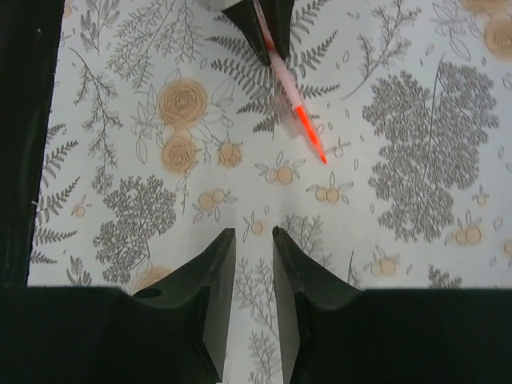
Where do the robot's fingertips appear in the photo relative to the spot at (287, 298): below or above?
above
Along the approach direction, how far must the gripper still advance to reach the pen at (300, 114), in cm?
10.7 centimeters
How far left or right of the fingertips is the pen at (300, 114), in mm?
32 millimeters right
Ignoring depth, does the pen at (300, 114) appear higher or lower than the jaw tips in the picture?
higher
